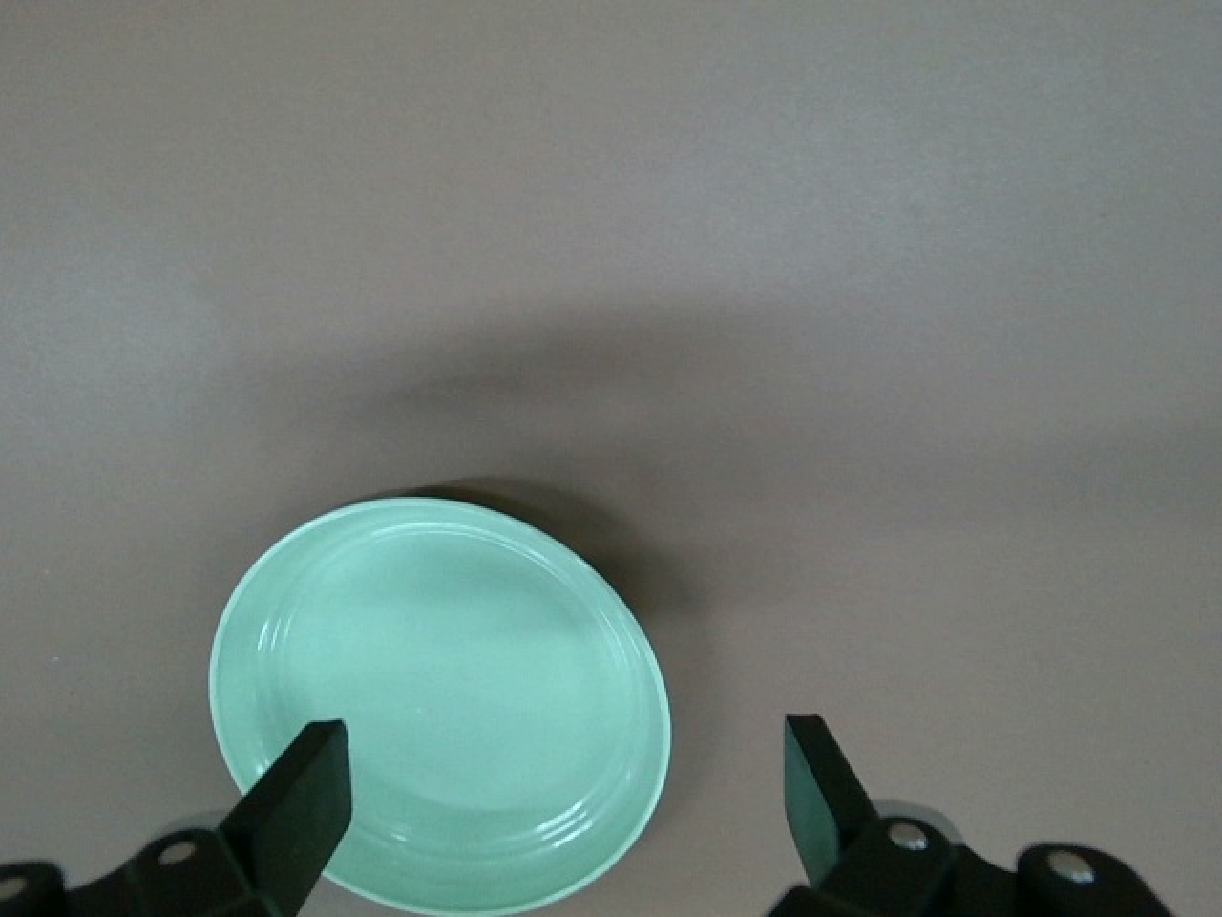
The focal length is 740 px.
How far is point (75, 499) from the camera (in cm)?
32.8
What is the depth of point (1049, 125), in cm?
25.6
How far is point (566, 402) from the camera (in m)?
0.30
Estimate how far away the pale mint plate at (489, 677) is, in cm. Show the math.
Actual size ~ 19.5 cm
Edges: (283, 541), (604, 870)
Apparent size = sqrt((604 - 283)**2 + (870 - 541)**2) = 460 px
Depth = focal length * actual size / apparent size = 740 * 19.5 / 460 = 31.4 cm
